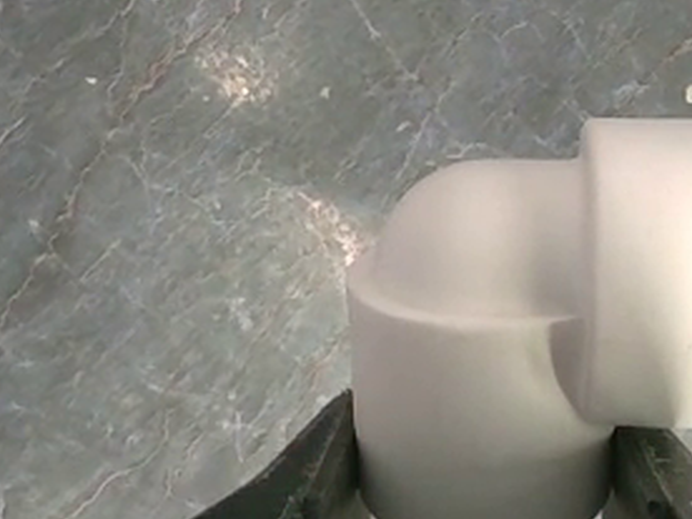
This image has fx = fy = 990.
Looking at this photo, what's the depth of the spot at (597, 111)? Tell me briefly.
32.1 cm from the camera.
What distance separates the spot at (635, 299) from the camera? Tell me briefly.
Looks like 10.5 cm.
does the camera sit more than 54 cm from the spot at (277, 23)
no
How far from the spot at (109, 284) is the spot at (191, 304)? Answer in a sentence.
It's about 2.3 cm.
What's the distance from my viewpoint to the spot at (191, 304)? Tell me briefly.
28.2 cm, roughly.
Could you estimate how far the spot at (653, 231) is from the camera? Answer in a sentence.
It's about 10.5 cm away.
